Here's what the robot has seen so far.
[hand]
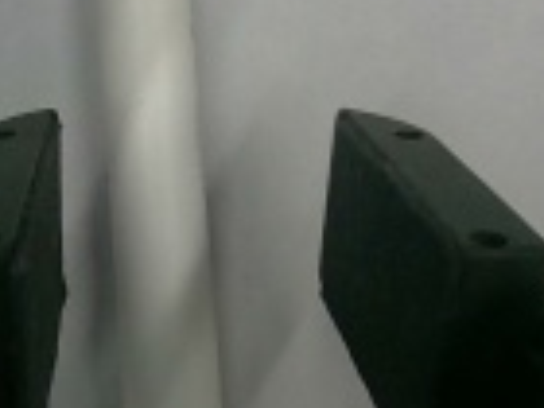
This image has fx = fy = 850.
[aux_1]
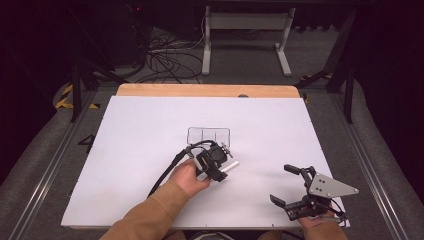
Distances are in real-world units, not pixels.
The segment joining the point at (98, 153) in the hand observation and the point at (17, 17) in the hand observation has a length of two centimetres.
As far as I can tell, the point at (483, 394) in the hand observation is seven centimetres from the camera.
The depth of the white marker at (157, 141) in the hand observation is eleven centimetres.
